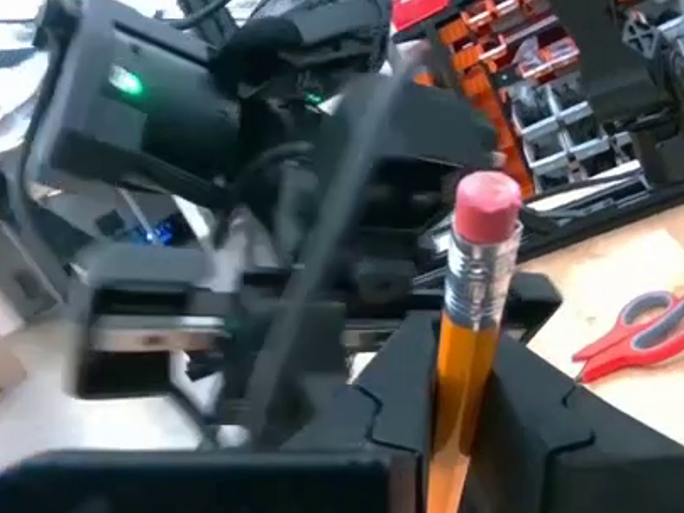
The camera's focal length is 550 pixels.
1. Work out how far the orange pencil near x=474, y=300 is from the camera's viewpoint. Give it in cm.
7.3 centimeters
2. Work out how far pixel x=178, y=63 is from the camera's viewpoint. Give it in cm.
22.1 centimeters
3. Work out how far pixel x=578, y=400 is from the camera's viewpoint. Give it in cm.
6.6 centimeters
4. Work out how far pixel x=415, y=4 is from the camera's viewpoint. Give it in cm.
230.8 centimeters
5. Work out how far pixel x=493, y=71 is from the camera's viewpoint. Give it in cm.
217.1 centimeters
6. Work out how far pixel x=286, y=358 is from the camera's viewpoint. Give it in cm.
15.7 centimeters
